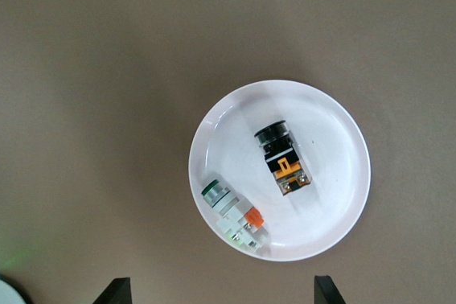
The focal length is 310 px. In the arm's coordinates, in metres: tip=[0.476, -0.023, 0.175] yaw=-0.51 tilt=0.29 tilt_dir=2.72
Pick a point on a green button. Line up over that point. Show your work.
Green button: at (234, 215)
Going straight down, the gripper lands at: (279, 201)
Error right in the image ≈ -0.040 m
Error up in the image ≈ -0.009 m
Image right, in the arm's axes = (cos(yaw), sin(yaw)) = (cos(-0.51), sin(-0.51)) = (0.873, -0.488)
Image up, in the arm's axes = (-sin(yaw), cos(yaw)) = (0.488, 0.873)
Move = error right × image right + error up × image up = -0.040 × (0.873, -0.488) + (-0.009) × (0.488, 0.873) = (-0.039, 0.012) m
New position = tip + move = (0.476, -0.023) + (-0.039, 0.012) = (0.437, -0.011) m
Length of the move = √((-0.039)² + 0.012²) = 0.041 m
Already lined up (within 0.02 m)? 0.041 ≥ 0.02, so no
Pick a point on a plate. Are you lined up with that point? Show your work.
Plate: at (338, 147)
Going straight down, the gripper lands at: (279, 201)
Error right in the image ≈ 0.058 m
Error up in the image ≈ 0.059 m
Image right, in the arm's axes = (cos(yaw), sin(yaw)) = (cos(-0.51), sin(-0.51)) = (0.873, -0.488)
Image up, in the arm's axes = (-sin(yaw), cos(yaw)) = (0.488, 0.873)
Move = error right × image right + error up × image up = 0.058 × (0.873, -0.488) + 0.059 × (0.488, 0.873) = (0.079, 0.023) m
New position = tip + move = (0.476, -0.023) + (0.079, 0.023) = (0.555, 0.000) m
Length of the move = √(0.079² + 0.023²) = 0.082 m
Lined up (within 0.02 m)? 0.082 ≥ 0.02, so no
